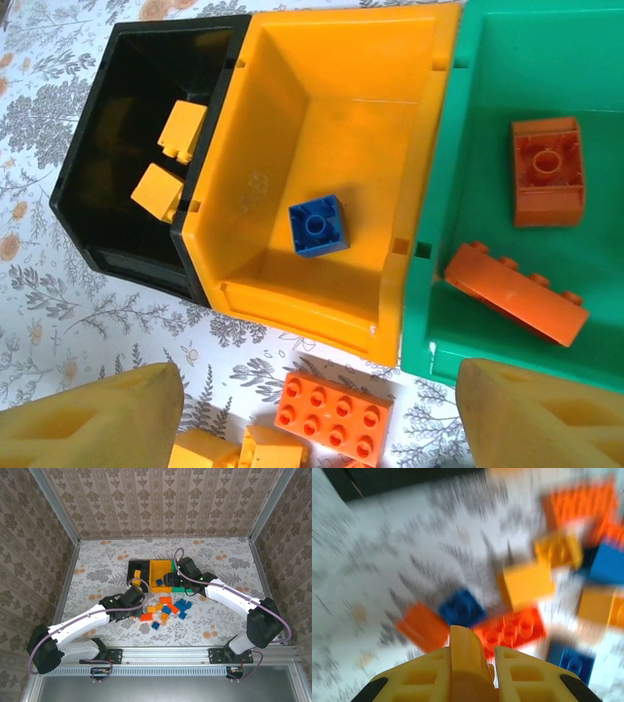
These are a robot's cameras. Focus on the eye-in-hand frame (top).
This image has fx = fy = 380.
The eight-stud orange-red brick at <337, 419>: does the gripper go up or down in its camera picture to point straight at it?
Go down.
Lateral shift needed to align the end effector with the eight-stud orange-red brick at <337, 419>?
Should be 1.2 centimeters to the right.
